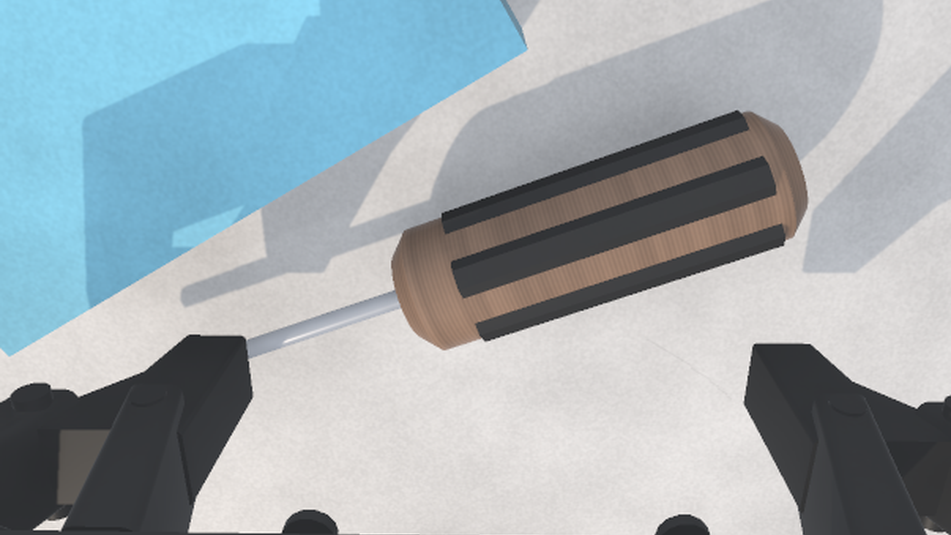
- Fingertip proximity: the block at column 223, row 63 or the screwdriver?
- the screwdriver
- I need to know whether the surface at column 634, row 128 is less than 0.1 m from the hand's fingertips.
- yes
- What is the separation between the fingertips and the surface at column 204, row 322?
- about 0.055 m
